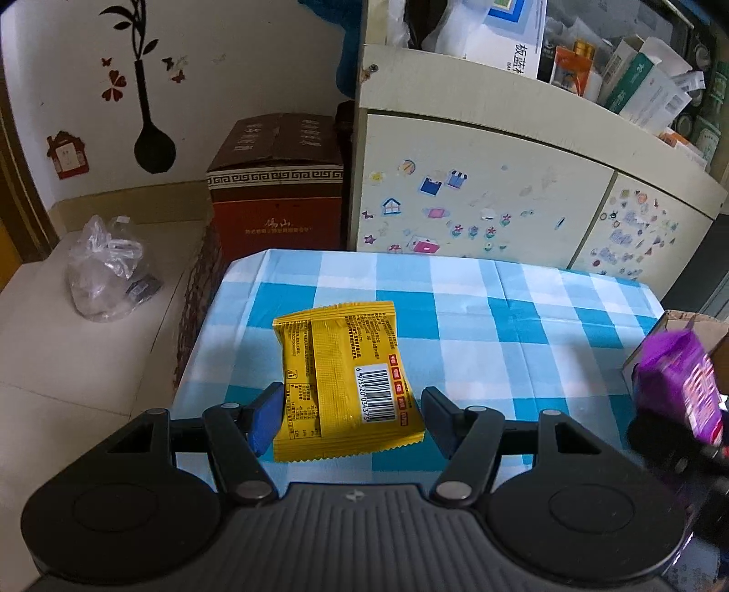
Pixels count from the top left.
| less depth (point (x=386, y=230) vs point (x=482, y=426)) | Point (x=482, y=426) |
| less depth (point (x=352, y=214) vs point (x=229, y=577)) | Point (x=229, y=577) |
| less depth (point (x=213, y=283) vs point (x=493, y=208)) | Point (x=493, y=208) |
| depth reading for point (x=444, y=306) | 299 mm |
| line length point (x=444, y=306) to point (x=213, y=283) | 511 mm |
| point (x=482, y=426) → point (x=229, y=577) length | 75 mm |
